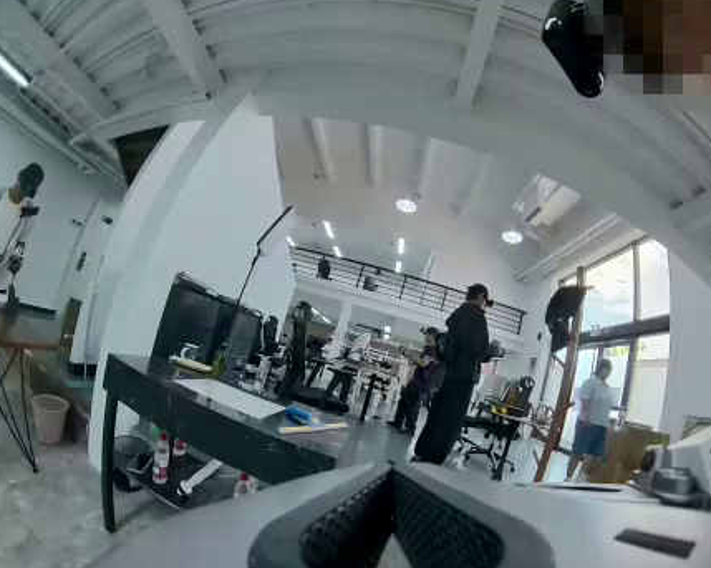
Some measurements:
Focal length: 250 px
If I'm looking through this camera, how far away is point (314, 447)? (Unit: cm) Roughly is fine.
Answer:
61 centimetres.
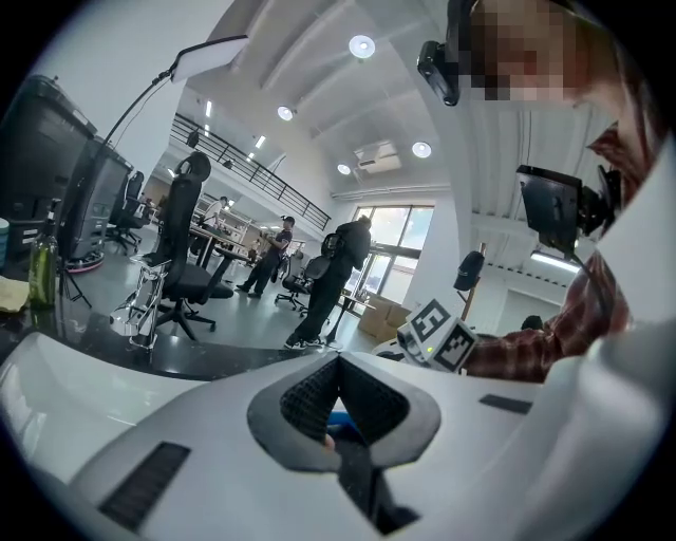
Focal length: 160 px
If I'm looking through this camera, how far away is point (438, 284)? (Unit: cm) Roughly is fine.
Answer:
363 centimetres.
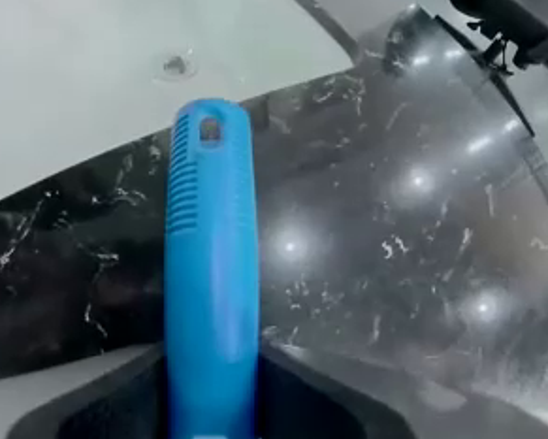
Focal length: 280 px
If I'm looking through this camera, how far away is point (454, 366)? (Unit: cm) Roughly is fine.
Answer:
13 centimetres.
